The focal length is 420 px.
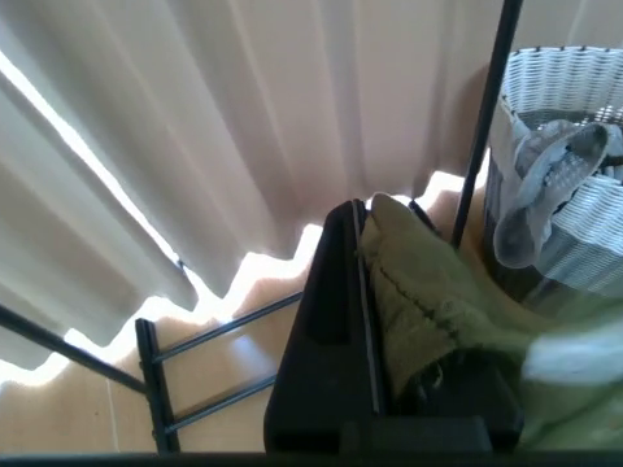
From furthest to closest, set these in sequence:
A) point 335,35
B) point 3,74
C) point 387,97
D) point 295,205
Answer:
point 295,205
point 387,97
point 335,35
point 3,74

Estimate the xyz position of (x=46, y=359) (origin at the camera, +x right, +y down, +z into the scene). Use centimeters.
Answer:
(-62.7, 30.0, 102.6)

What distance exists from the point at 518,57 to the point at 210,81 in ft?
1.83

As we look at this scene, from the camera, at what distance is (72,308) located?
893mm

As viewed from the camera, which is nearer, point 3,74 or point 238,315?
point 3,74

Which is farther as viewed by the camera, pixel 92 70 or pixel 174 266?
pixel 174 266

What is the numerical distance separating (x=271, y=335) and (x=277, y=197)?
1.080 ft

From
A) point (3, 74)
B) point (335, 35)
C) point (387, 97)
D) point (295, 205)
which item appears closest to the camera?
point (3, 74)

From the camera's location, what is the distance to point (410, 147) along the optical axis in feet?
3.14

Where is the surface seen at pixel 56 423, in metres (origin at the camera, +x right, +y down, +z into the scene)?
(-0.571, 0.427, 0.970)

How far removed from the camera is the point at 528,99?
2.647 ft

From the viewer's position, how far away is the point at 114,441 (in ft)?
3.05

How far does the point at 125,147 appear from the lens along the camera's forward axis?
2.156 ft

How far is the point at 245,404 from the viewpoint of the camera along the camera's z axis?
36.36 inches

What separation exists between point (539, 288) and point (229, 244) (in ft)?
2.20

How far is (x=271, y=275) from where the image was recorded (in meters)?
1.07

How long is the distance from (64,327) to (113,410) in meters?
0.22

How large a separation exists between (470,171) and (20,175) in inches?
28.80

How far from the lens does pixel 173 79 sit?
0.61 meters

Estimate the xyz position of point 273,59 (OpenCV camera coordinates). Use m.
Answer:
(-0.059, -0.269, 0.653)

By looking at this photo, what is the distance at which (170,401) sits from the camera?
0.95 meters

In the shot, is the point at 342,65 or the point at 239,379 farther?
the point at 239,379

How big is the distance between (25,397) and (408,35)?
1140 millimetres
